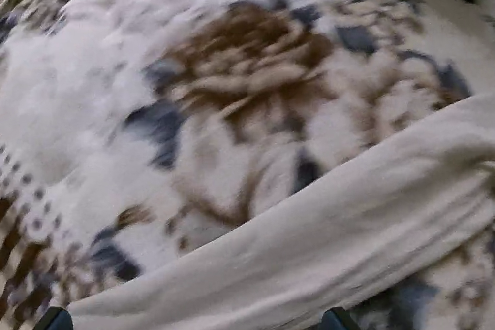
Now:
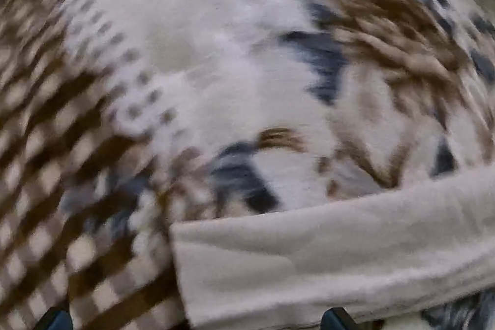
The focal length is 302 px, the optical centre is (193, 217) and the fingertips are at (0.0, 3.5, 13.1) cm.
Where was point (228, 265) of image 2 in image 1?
[107, 327]
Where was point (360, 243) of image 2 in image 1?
[203, 288]
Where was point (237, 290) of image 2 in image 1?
out of view
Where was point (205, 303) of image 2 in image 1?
out of view
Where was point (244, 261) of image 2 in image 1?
[117, 322]
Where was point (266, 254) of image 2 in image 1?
[131, 313]
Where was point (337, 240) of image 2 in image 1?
[182, 290]
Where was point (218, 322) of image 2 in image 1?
out of view
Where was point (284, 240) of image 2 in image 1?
[142, 299]
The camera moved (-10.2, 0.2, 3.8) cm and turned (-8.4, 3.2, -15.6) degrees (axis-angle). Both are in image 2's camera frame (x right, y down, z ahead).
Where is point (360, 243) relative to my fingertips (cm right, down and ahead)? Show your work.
Same point in image 1: (203, 288)
Lens distortion: too large to triangulate
Depth ≈ 14.6 cm
Right of the camera ≈ 9.1 cm
Down from the camera ≈ 1.4 cm
Offset = (right, down, depth) - fingertips = (9.1, 1.4, 14.6) - (0.0, 3.5, 13.1) = (9.1, -2.1, 1.5) cm
If I closed now, would that point be between the fingertips? no
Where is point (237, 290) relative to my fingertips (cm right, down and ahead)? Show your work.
Same point in image 1: out of view, so can't triangulate
Depth ≈ 15.8 cm
Right of the camera = (x - centre x) × depth / focal length = (237 - 193) × 15.8 / 302 = 2.3 cm
Down from the camera = (y - centre y) × depth / focal length = (290 - 217) × 15.8 / 302 = 3.8 cm
Offset = (right, down, depth) - fingertips = (2.3, 3.8, 15.8) - (0.0, 3.5, 13.1) = (2.3, 0.3, 2.7) cm
If I closed now, would that point be between the fingertips? no
